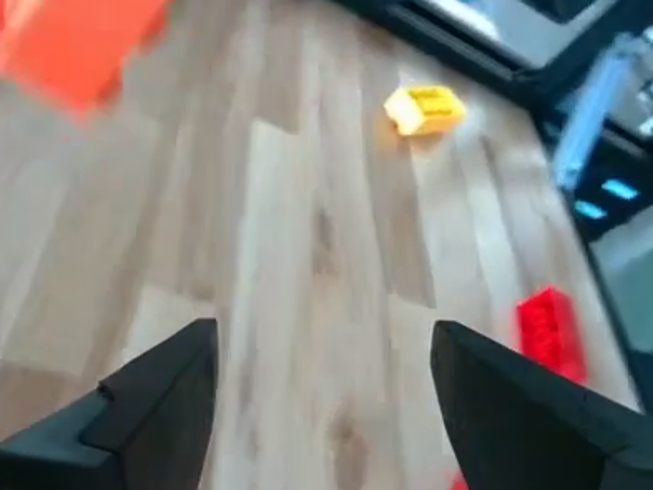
### Which of point (462, 434) or point (344, 168) is the shorter distance from the camera?
point (462, 434)

### Estimate the camera's range to point (534, 85). I need it in cm. No need to be exact.
58

### Estimate the distance that separates point (235, 426) and point (462, 434). I need it in cm. No need to be exact.
15

### Which of these two is further from the camera: point (235, 426), point (178, 142)?
point (178, 142)

